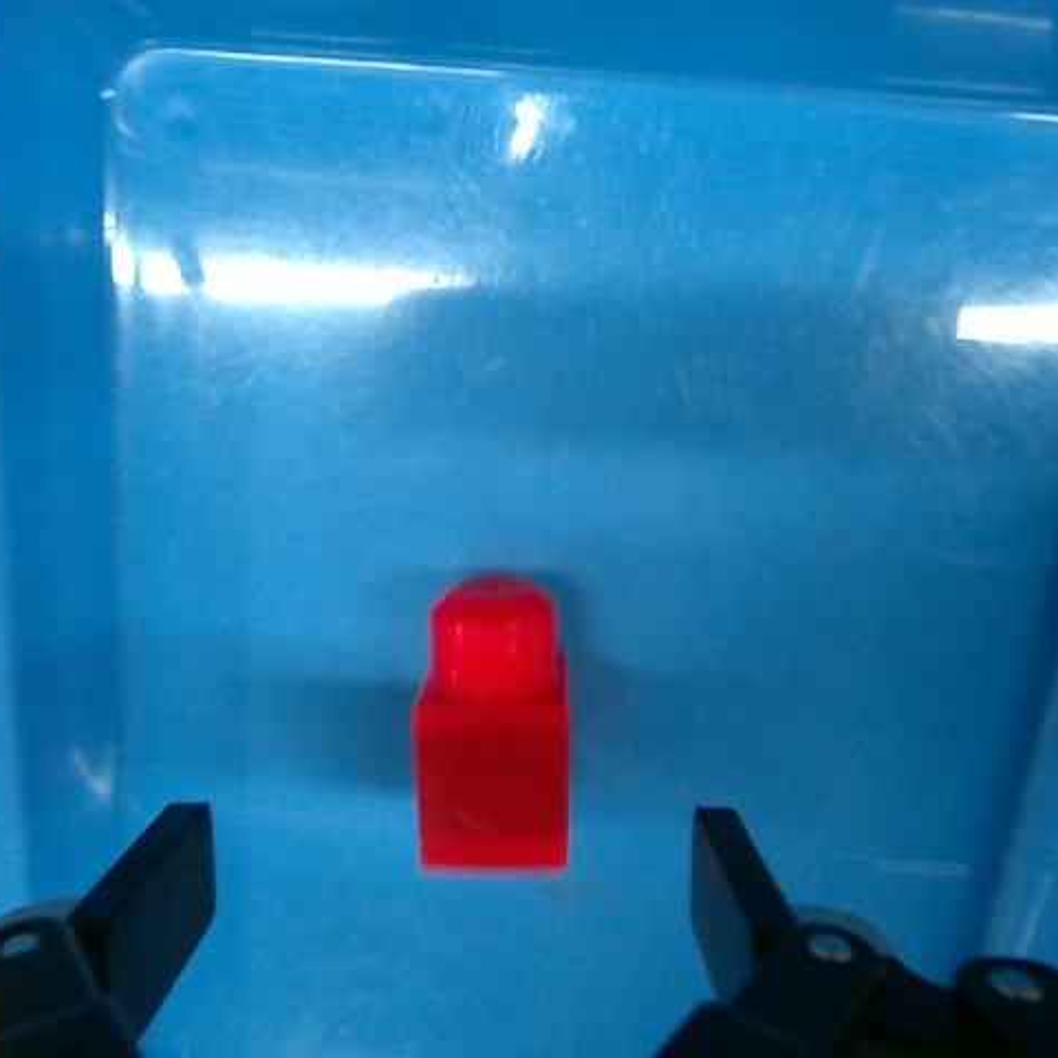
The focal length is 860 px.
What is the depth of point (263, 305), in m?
0.179
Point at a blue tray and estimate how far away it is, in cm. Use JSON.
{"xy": [765, 329], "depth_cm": 17.7}
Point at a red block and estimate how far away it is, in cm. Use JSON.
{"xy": [490, 710], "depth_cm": 16.6}
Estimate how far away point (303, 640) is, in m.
0.198
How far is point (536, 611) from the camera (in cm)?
17.1
